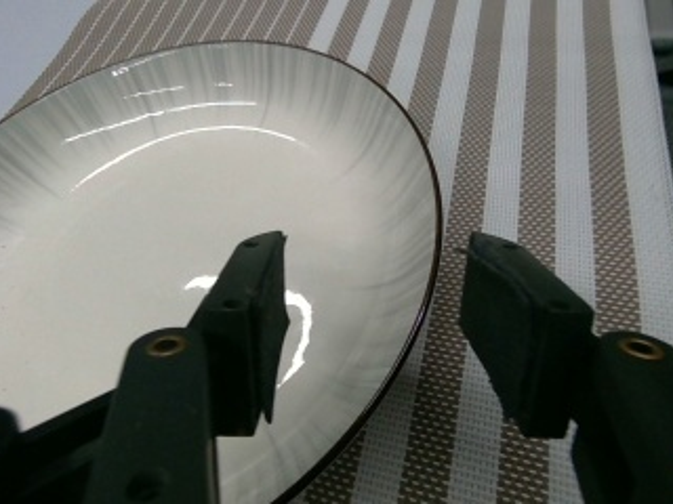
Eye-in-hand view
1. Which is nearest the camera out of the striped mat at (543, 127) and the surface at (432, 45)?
striped mat at (543, 127)
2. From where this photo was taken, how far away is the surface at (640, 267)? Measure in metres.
0.135
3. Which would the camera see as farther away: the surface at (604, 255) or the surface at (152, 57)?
surface at (152, 57)
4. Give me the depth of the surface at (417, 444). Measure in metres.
0.118
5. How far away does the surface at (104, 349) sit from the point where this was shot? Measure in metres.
0.147
